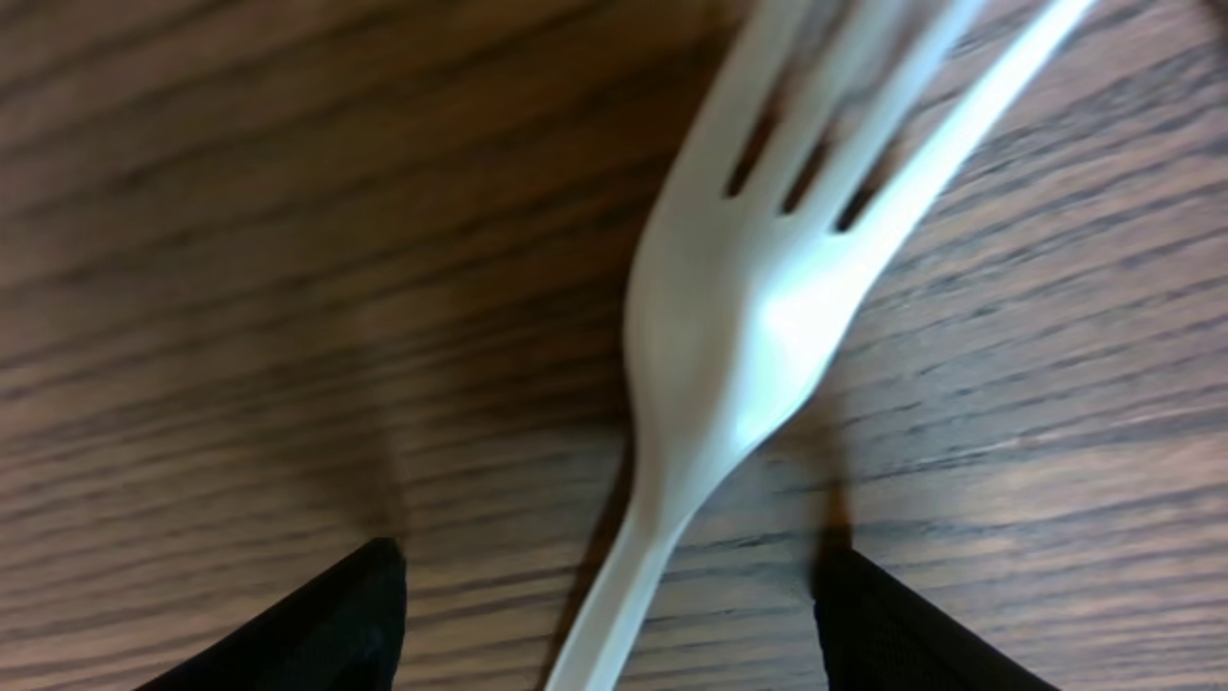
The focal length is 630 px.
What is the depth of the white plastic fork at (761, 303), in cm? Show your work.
True size: about 2.7 cm
Endpoints: (649, 225), (833, 354)
Size in pixels = sqrt((833 - 649)^2 + (354 - 225)^2) = 225 px
Depth = focal length * true size / size in pixels = 630 * 2.7 / 225 = 7.6 cm
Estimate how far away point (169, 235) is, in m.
0.08
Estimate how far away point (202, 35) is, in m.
0.07
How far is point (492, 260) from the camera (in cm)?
7.7
